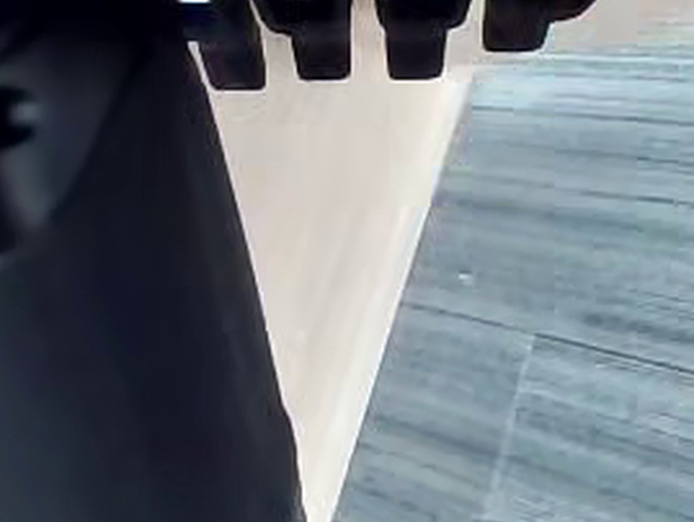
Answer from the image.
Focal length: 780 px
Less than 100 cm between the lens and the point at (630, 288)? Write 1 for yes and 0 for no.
1
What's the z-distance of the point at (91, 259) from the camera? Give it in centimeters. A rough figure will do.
Approximately 5 cm.
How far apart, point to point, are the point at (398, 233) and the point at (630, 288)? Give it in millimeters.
Somewhere around 190 mm.
